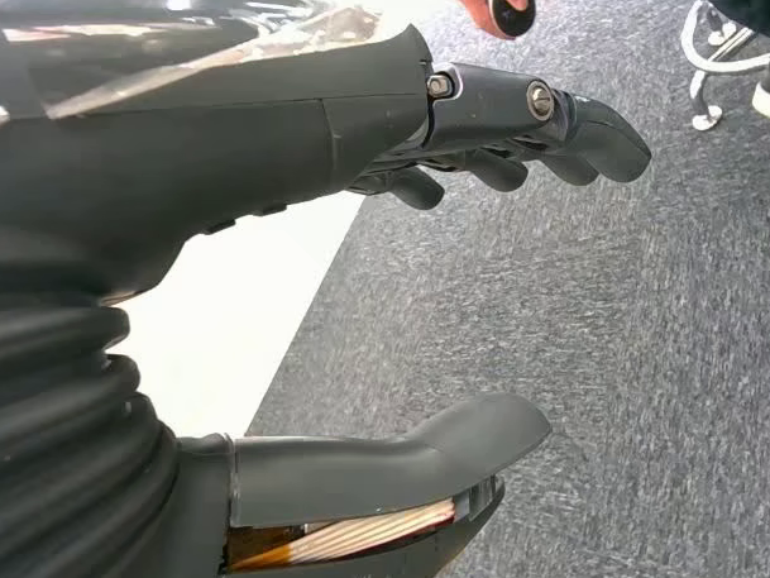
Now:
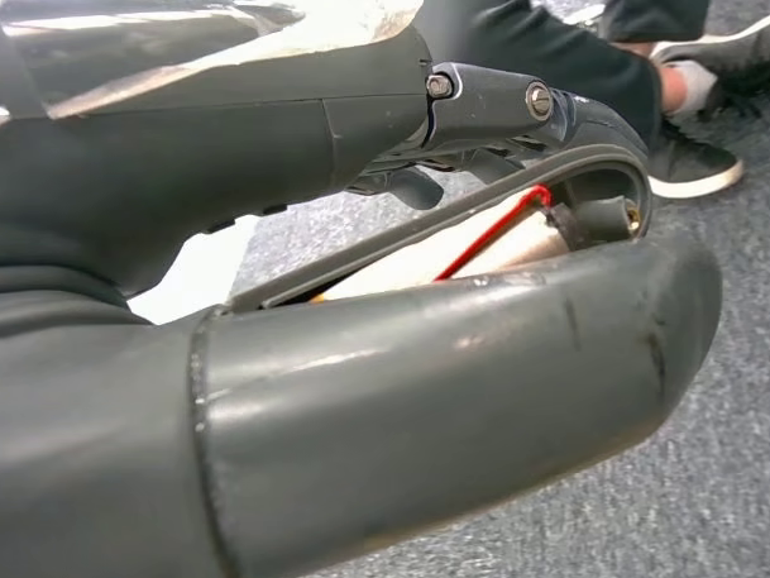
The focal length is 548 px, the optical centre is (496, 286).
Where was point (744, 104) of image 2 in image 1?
out of view
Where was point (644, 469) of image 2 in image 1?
[763, 461]
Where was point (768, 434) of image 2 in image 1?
out of view
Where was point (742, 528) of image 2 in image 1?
out of view
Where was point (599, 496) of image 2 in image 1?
[705, 473]
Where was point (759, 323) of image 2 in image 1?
out of view
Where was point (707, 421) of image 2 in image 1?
out of view
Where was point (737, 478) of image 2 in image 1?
out of view
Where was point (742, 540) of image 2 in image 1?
out of view
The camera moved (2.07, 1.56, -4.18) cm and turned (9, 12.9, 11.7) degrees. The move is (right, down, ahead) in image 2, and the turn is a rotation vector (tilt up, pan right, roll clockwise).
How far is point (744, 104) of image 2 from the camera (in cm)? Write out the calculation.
Same point in image 1: out of view, so can't triangulate
Depth ≈ 80.2 cm
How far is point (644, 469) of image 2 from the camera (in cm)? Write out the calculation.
Same point in image 1: (763, 461)
Lens distortion: small
Without the rotation = (763, 461) rotated by (-9, -12.9, -11.7) degrees = (670, 496)
Shift in y = 496 - 469 = 27 px
Pixels from centre = 496 - 286 = 210 px
Depth = (focal length * move down - pixels from centre * move ahead) / shift = (548 * 1.56 - 210 * (-4.18)) / 27 = (854.88 - (-877.8)) / 27 = 1732.68 / 27 = 64.2 cm
